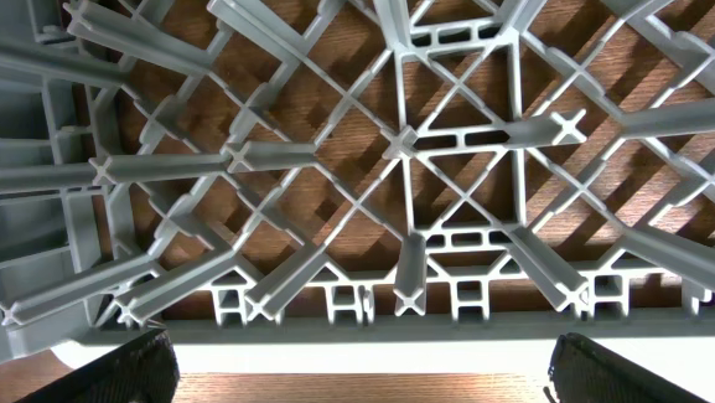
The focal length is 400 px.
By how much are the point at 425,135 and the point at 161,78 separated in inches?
6.07

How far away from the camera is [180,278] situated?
179mm

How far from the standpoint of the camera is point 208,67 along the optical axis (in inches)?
8.50

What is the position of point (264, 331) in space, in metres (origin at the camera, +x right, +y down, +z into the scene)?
(-0.052, 0.073, 0.225)

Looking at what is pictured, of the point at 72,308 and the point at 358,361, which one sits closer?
the point at 358,361

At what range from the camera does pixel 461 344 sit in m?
0.196

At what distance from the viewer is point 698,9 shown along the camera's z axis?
0.185 m

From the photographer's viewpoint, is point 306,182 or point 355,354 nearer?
point 355,354

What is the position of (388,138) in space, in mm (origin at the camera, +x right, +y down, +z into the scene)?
(16, -32, 203)

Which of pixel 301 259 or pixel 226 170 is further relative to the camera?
pixel 226 170

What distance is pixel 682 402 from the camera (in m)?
0.060

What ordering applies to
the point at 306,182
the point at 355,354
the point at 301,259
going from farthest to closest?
the point at 306,182 > the point at 355,354 > the point at 301,259

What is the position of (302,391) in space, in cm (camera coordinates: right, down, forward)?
(-3.4, 11.9, 25.1)

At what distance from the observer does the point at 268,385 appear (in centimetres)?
25.5

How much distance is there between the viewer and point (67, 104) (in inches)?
9.43

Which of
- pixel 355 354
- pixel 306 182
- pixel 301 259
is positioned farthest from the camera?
pixel 306 182

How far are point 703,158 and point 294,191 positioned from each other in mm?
211

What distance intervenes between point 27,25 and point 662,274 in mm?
366

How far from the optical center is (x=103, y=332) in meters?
0.242

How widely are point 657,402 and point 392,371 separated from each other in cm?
15.8

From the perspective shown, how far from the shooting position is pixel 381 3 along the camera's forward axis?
137 millimetres

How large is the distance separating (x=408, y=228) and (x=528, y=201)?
0.216ft

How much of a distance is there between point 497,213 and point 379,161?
2.69 inches
